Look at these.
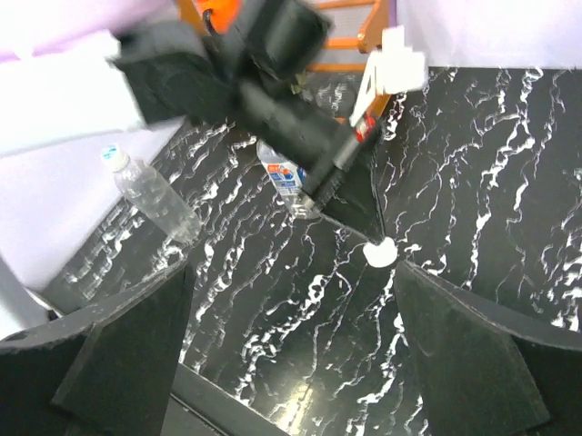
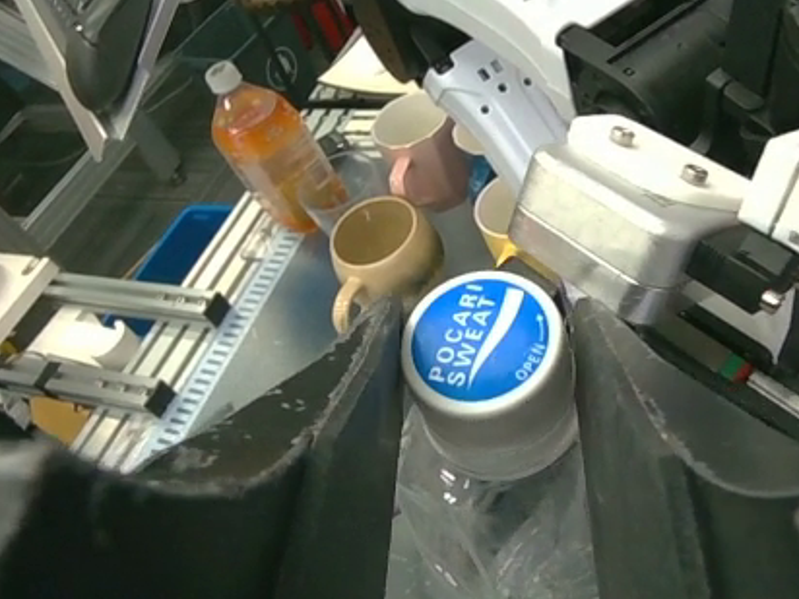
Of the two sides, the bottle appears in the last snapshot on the left.
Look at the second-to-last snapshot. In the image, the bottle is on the left.
